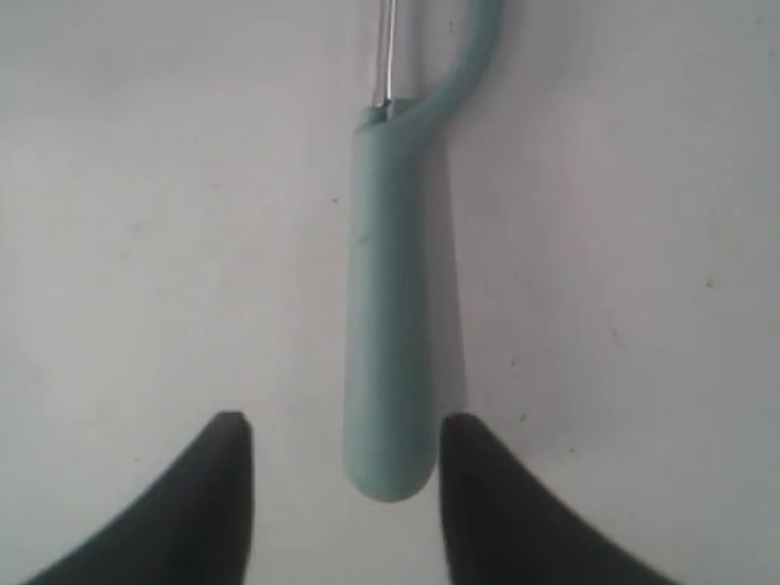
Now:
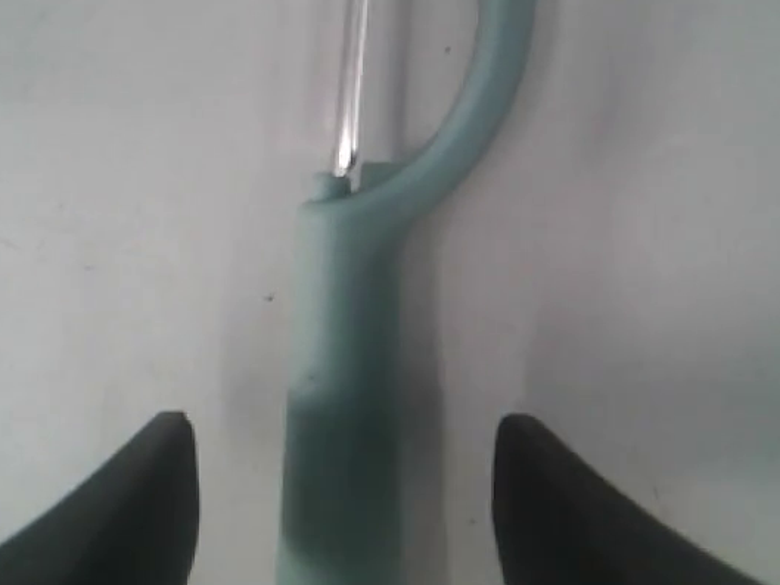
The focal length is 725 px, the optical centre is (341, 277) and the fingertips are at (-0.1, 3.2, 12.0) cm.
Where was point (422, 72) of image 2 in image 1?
[433, 38]
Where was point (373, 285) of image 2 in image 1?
[403, 179]
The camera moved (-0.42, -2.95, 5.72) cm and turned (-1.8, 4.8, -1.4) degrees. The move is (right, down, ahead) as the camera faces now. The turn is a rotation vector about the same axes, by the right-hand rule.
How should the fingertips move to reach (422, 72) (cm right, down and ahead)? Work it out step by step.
Match in image 1: (433, 38)
Lens distortion: small
Corrected for the turn = (433, 38) rotated by (1.8, -4.8, 1.4) degrees = (379, 16)
Shift in y = 16 - 72 = -56 px
Pixels from centre = 16 - 277 = -261 px
Depth = (focal length * move down - pixels from centre * move ahead) / shift = (725 * (-2.95) - (-261) * 5.72) / (-56) = (-2138.75 - (-1492.92)) / (-56) = -645.83 / (-56) = 11.5 cm
Right of the camera = (x - centre x) * depth / focal length = (422 - 341) * 11.5 / 725 = 1.3 cm
Down from the camera = (y - centre y) * depth / focal length = (72 - 277) * 11.5 / 725 = -3.3 cm
From the fingertips = (right, down, depth) - fingertips = (1.3, -3.3, 11.5) - (-0.1, 3.2, 12.0) = (1.4, -6.5, -0.5) cm
Between the fingers? no
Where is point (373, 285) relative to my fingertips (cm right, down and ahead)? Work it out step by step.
Match in image 1: (403, 179)
Lens distortion: small
Corrected for the turn = (403, 179) rotated by (1.8, -4.8, 1.4) degrees = (345, 157)
Shift in y = 157 - 285 = -128 px
Pixels from centre = 157 - 277 = -120 px
Depth = (focal length * move down - pixels from centre * move ahead) / shift = (725 * (-2.95) - (-120) * 5.72) / (-128) = (-2138.75 - (-686.4)) / (-128) = -1452.35 / (-128) = 11.3 cm
Right of the camera = (x - centre x) * depth / focal length = (373 - 341) * 11.3 / 725 = 0.5 cm
Down from the camera = (y - centre y) * depth / focal length = (285 - 277) * 11.3 / 725 = 0.1 cm
From the fingertips = (right, down, depth) - fingertips = (0.5, 0.1, 11.3) - (-0.1, 3.2, 12.0) = (0.6, -3.1, -0.7) cm
Between the fingers? no
